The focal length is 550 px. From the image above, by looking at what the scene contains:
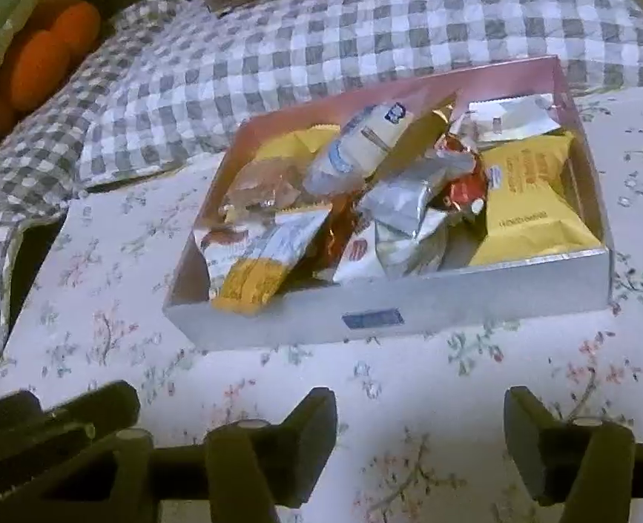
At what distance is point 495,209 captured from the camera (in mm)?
263

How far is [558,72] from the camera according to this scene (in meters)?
0.334

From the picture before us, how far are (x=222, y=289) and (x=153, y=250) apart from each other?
15.6 cm

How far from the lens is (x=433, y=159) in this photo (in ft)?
0.930

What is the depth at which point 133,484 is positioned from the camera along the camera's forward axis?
0.074 m

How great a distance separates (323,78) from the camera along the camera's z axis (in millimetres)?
437

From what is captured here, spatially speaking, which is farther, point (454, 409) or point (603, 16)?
point (603, 16)

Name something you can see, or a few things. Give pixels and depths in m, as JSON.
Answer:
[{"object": "bed", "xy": [425, 12], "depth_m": 0.409}, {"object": "box", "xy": [425, 306], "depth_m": 0.269}]

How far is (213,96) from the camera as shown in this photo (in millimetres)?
469

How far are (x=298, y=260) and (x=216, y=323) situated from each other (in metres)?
0.071

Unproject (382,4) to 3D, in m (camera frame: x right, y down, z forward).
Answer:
(0.045, -0.217, 0.431)

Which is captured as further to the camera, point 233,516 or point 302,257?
point 302,257

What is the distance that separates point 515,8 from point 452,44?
0.194 ft

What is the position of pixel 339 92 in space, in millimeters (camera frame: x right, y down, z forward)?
(12, -138, 438)

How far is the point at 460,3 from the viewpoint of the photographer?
1.311 feet

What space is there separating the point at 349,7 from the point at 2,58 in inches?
17.60

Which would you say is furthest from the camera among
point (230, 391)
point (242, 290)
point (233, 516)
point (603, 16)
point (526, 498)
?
point (603, 16)

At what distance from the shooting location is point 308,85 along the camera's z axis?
1.452 ft
